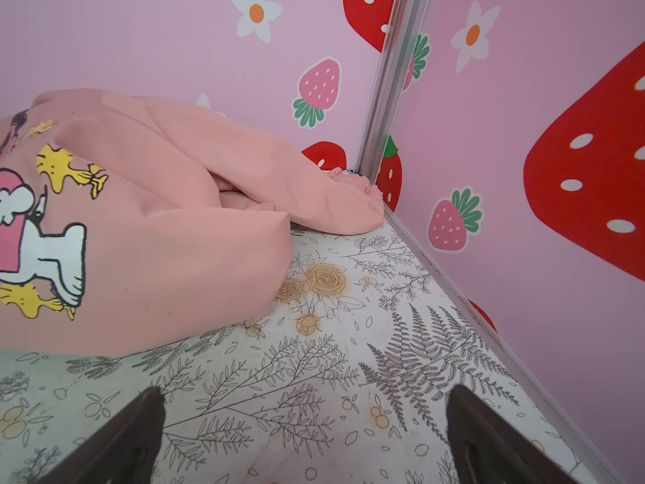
Prompt: Tell me if point (x=255, y=108) is nearer to the camera than 7 inches.
Response: no

Prompt: Tell me if point (x=52, y=452) is nearer to the camera than 4 inches.
Response: no

Prompt: Tell me if point (x=419, y=419) is nearer to the camera than 6 inches.
Response: no

Prompt: Tell me if point (x=181, y=219) is nearer to the camera than 3 inches.
Response: no

Prompt: Tell me if point (x=321, y=212) is nearer to the camera than 26 inches.
Response: yes

Prompt: Tell me if point (x=528, y=13) is nearer to the camera than 5 inches.
Response: no

